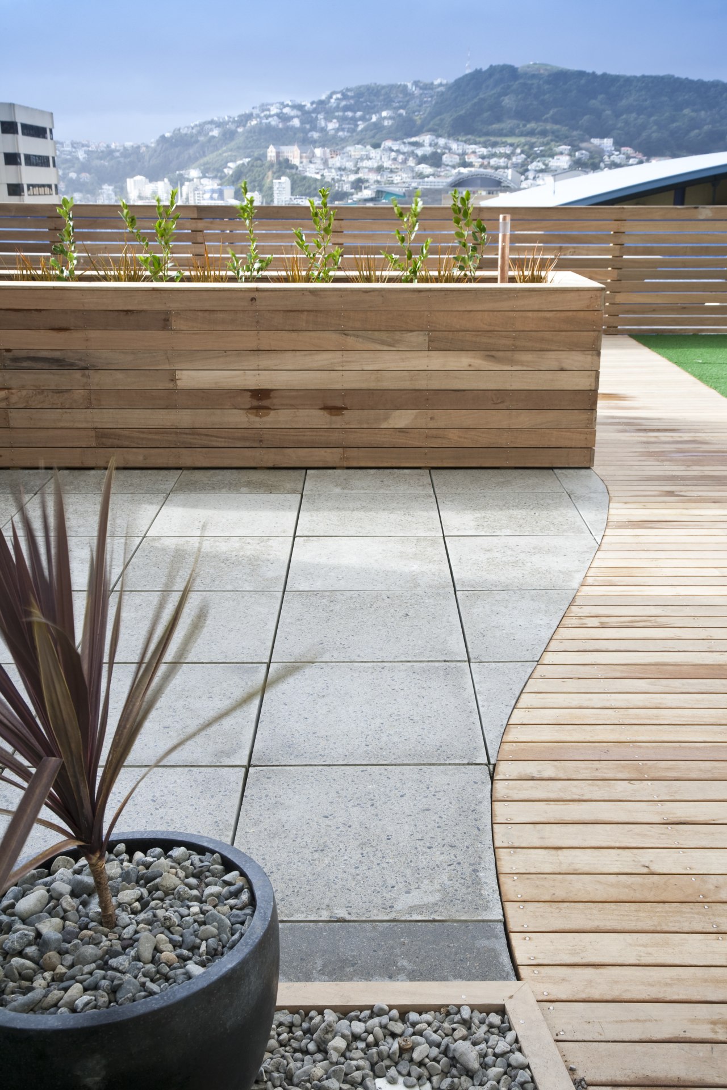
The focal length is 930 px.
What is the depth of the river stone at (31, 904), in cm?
127.0
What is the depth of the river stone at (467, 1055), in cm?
139.8
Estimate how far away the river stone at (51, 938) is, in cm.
120.6
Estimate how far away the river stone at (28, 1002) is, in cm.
112.1
